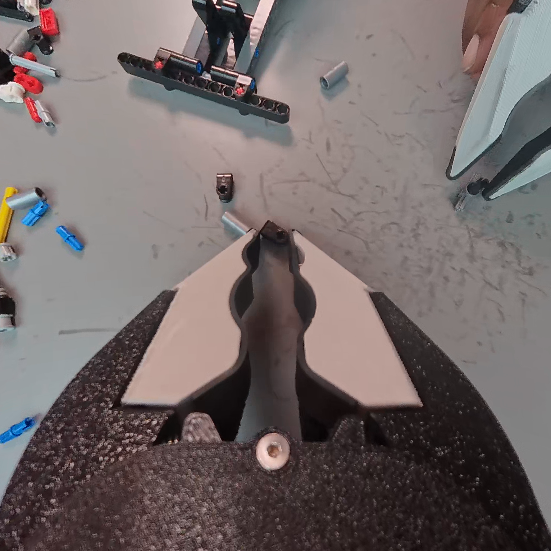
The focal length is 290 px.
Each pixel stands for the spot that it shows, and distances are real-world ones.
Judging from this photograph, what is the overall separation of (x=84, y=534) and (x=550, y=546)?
0.231ft

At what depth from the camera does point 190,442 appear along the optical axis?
55mm

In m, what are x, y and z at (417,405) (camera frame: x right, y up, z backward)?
(0.031, -0.028, -0.064)

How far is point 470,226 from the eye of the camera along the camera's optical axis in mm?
152

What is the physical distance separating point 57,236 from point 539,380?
10.10 inches

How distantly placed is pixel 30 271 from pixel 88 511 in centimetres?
15.5

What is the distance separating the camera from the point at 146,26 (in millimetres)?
177

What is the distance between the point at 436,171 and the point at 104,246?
187 mm

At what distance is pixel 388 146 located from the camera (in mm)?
161

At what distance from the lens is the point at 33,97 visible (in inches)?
6.75

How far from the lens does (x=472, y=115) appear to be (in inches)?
5.02

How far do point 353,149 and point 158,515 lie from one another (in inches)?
6.71

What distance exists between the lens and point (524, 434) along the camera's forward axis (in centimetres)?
13.7

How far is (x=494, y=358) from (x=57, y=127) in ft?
0.882

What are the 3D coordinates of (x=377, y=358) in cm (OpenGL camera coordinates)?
(2.6, -2.1, -7.4)

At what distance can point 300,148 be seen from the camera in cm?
16.2

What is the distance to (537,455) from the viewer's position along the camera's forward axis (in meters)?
0.135

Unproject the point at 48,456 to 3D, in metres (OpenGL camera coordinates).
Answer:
(-0.042, -0.034, -0.056)
